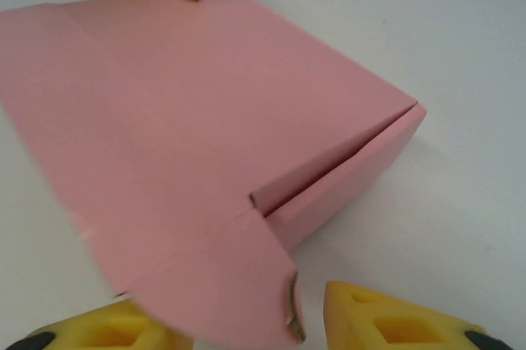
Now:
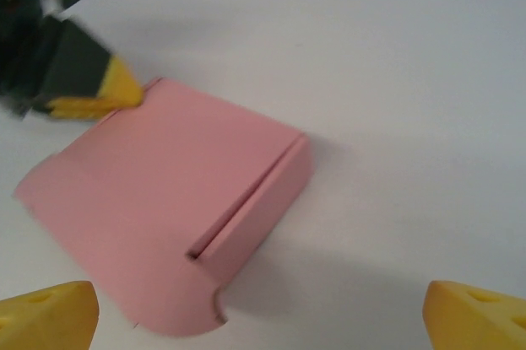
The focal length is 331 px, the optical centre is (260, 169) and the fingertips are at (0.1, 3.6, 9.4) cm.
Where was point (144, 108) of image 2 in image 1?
[202, 6]
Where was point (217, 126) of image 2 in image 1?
[299, 57]
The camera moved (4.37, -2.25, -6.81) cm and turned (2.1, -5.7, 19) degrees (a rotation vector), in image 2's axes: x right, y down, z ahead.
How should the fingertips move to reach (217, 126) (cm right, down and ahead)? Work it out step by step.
Same point in image 1: (299, 57)
Lens distortion: small
Without the rotation = (299, 57) rotated by (-2.1, 5.7, -19) degrees = (295, 57)
Shift in x = 295 - 217 = 78 px
Pixels from centre = 295 - 260 = 35 px
Depth = (focal length * move right - pixels from centre * move ahead) / shift = (331 * 4.37 - 35 * (-6.81)) / 78 = (1446.47 - (-238.35)) / 78 = 1684.82 / 78 = 21.6 cm
Right of the camera = (x - centre x) * depth / focal length = (217 - 260) * 21.6 / 331 = -2.8 cm
Down from the camera = (y - centre y) * depth / focal length = (126 - 169) * 21.6 / 331 = -2.8 cm
Offset = (right, down, depth) - fingertips = (-2.8, -2.8, 21.6) - (0.1, 3.6, 9.4) = (-2.9, -6.4, 12.2) cm
Between the fingers? no
